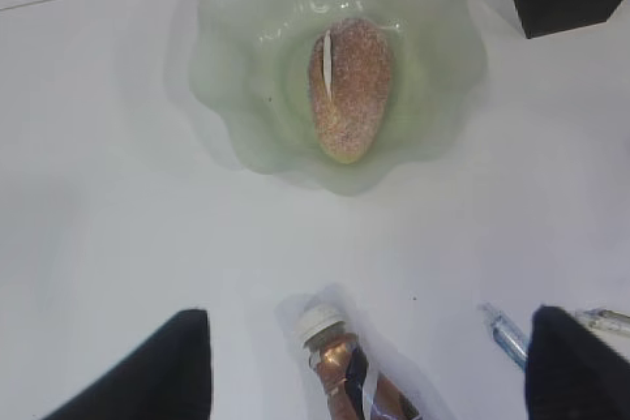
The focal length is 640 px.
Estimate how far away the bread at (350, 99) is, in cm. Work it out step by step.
Actual span ≈ 10.8 cm
Endpoints: (350, 18), (350, 162)
Apparent span = 162 − 18 = 144 px
Depth = focal length × actual span ÷ apparent span = 640 × 10.8 ÷ 144 = 48.0 cm
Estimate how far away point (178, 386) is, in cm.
9.9
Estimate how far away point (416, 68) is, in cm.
52.2
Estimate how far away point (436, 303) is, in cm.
47.5
